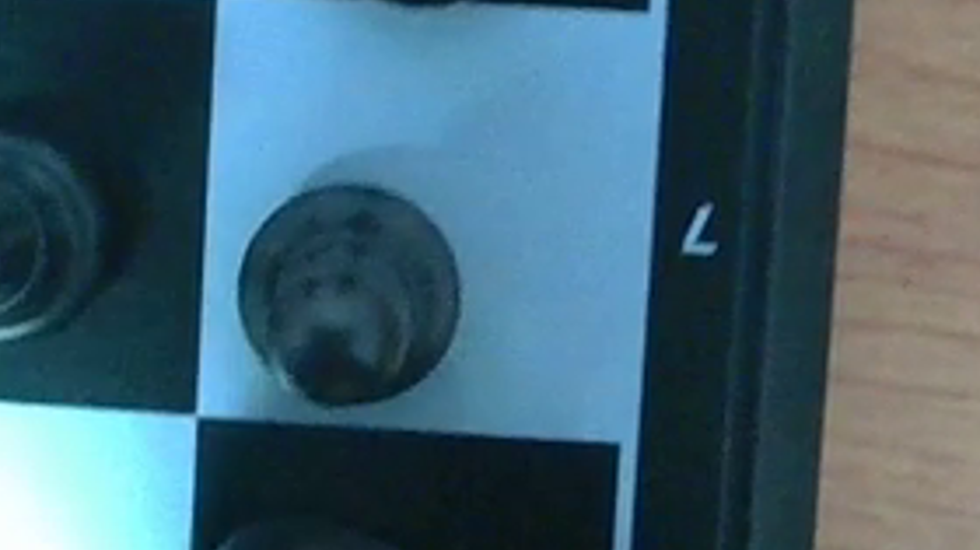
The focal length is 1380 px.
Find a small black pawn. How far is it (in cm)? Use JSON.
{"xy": [348, 292], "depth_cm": 8.0}
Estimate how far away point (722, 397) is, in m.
0.101
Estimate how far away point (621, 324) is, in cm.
10.1
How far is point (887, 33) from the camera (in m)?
0.115
